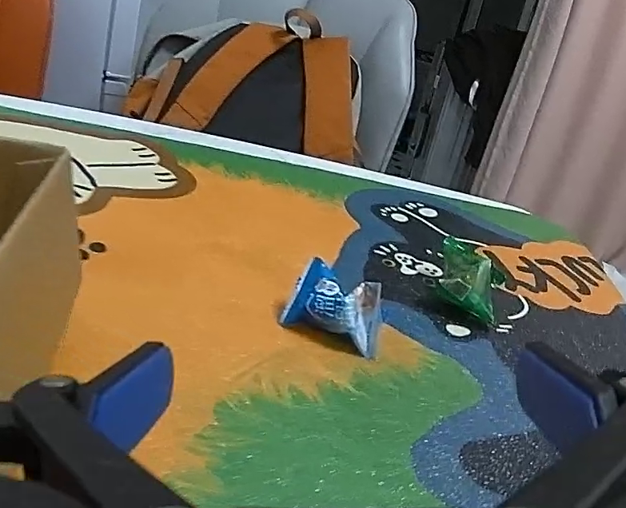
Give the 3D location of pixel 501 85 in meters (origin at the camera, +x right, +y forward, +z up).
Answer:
(0.574, 1.704, 0.509)

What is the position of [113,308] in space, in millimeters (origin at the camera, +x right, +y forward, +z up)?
(-116, 333, -33)

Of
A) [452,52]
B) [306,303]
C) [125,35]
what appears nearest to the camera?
[306,303]

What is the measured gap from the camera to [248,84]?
83.6 cm

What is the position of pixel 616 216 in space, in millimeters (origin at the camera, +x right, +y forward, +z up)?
(1028, 1836, 113)

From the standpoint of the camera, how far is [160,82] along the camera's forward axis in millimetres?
833

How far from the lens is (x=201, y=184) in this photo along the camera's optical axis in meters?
0.49

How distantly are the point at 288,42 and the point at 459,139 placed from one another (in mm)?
1106

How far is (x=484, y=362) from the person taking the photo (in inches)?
14.46

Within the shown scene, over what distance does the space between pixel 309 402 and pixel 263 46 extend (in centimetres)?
68.9

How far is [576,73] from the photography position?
1.55m

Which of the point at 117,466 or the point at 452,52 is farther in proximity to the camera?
the point at 452,52

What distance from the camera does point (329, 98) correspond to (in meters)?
0.83

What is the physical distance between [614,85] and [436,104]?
1.934 feet

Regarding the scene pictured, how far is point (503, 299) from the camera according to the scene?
442 millimetres

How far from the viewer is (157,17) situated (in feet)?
3.07

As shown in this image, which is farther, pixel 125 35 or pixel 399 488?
pixel 125 35

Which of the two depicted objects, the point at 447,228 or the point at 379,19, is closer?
the point at 447,228

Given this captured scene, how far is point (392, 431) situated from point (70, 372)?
16.7 centimetres

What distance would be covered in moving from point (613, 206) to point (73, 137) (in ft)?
5.86

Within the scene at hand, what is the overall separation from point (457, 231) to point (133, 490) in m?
0.48

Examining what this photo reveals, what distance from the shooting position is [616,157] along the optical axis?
170.5cm

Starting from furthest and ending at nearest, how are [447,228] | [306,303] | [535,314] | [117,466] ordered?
[447,228] > [535,314] > [306,303] > [117,466]
